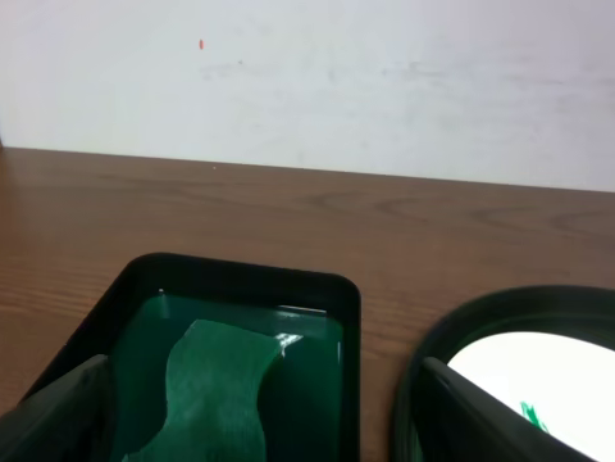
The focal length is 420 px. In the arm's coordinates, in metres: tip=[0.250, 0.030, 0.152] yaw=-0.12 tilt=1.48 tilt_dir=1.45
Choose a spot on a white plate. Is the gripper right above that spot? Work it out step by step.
White plate: pixel (570, 384)
Going straight down, the gripper lands: below the picture
Gap right in the picture ≈ 0.213 m
Gap up in the picture ≈ 0.124 m
Picture right, in the arm's axes = (cos(yaw), sin(yaw)) = (cos(-0.12), sin(-0.12)) = (0.993, -0.120)
Picture up, in the arm's axes = (-sin(yaw), cos(yaw)) = (0.120, 0.993)
Move = gap right × picture right + gap up × picture up = 0.213 × (0.993, -0.120) + 0.124 × (0.120, 0.993) = (0.226, 0.098) m
New position = tip + move = (0.250, 0.030) + (0.226, 0.098) = (0.476, 0.128) m
Length of the move = √(0.226² + 0.098²) = 0.246 m
Lined up (within 0.02 m)? 0.246 ≥ 0.02, so no
